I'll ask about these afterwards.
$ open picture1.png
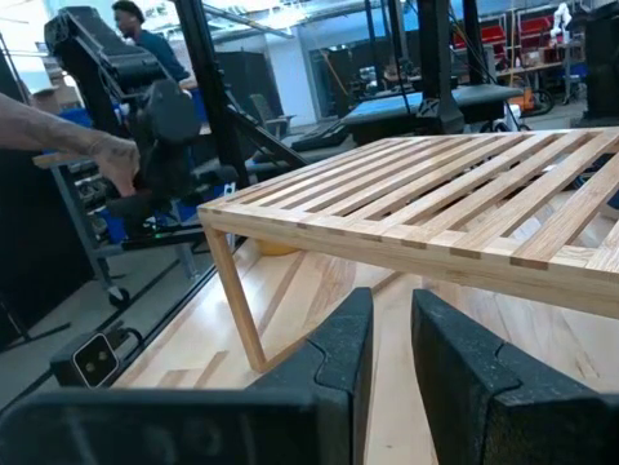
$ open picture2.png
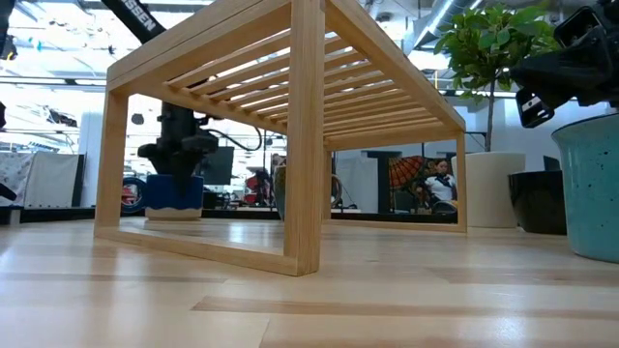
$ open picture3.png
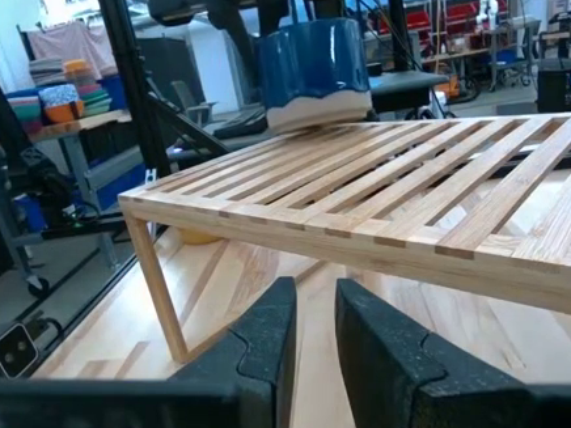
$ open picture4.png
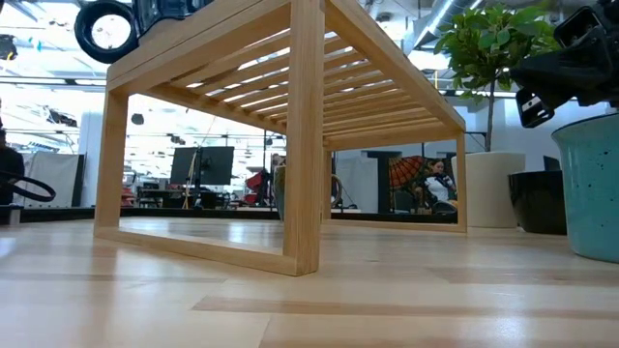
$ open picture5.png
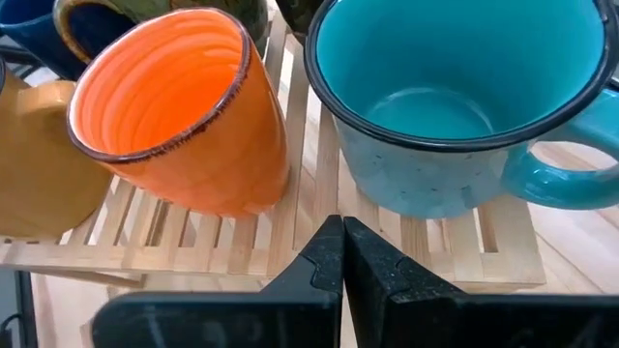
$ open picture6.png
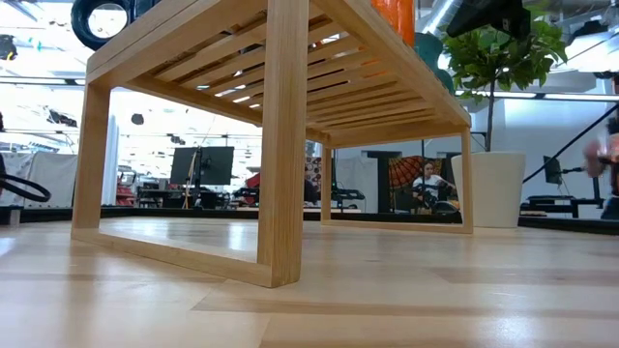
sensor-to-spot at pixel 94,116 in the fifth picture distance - 14.7 cm
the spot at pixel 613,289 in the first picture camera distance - 12.7 cm
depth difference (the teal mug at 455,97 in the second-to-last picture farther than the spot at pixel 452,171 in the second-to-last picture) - 7.9 cm
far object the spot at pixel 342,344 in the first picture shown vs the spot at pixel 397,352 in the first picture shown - the spot at pixel 397,352 in the first picture shown
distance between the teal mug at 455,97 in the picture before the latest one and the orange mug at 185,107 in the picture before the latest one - 17.1 cm
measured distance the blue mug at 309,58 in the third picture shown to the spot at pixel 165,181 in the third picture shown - 16.8 cm
